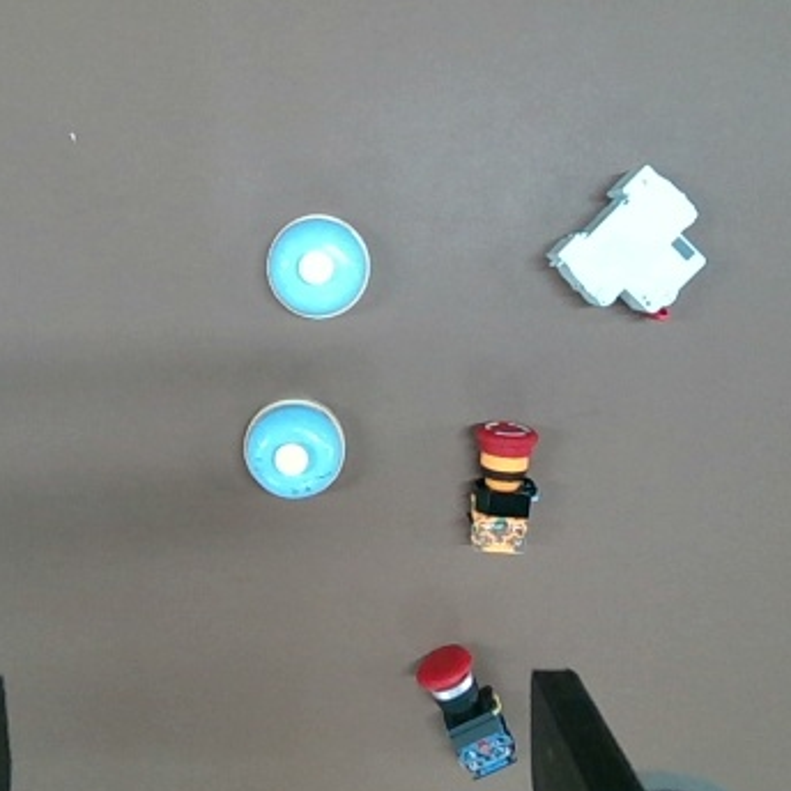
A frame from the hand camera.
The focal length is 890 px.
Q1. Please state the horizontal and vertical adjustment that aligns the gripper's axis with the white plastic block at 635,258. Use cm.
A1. 19.4 cm to the right and 8.0 cm up

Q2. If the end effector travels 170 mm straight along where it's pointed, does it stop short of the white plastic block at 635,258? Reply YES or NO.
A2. YES

